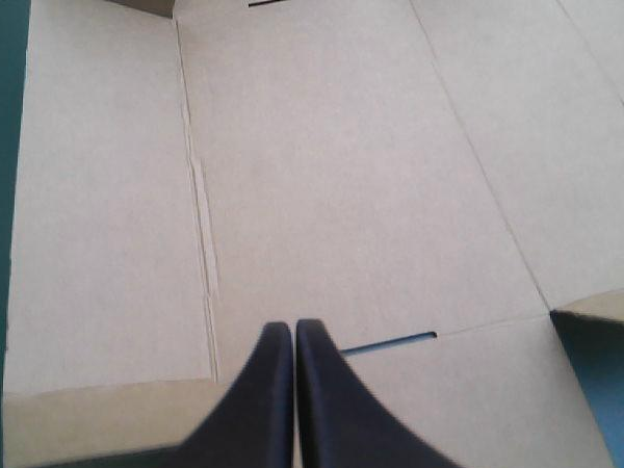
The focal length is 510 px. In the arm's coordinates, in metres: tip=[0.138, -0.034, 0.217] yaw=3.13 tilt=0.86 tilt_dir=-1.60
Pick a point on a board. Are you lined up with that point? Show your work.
Board: at (301, 177)
Where the gripper would land if lowered vertically: (288, 435)
Offset right in the image ≈ 0.011 m
Offset up in the image ≈ 0.145 m
Image right, in the arm's axes = (cos(yaw), sin(yaw)) = (cos(3.13), sin(3.13)) = (-1.000, 0.012)
Image up, in the arm's axes = (-sin(yaw), cos(yaw)) = (-0.012, -1.000)
Move = offset right * image right + offset up * image up = 0.011 * (-1.000, 0.012) + 0.145 * (-0.012, -1.000) = (-0.013, -0.145) m
Goal = tip + move = (0.138, -0.034) + (-0.013, -0.145) = (0.125, -0.179) m
Length of the move = sqrt((-0.013)^2 + (-0.145)^2) = 0.146 m
Lined up (within 0.02 m)? 0.146 >= 0.02, so no
